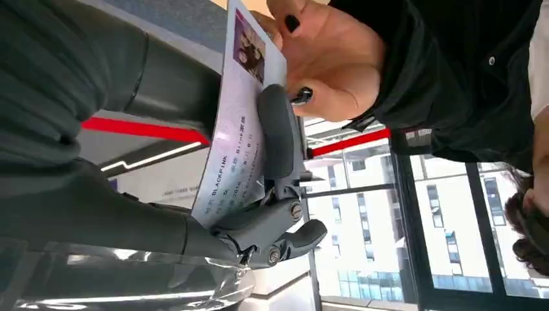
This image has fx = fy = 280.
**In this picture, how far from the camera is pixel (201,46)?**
1.99 meters.

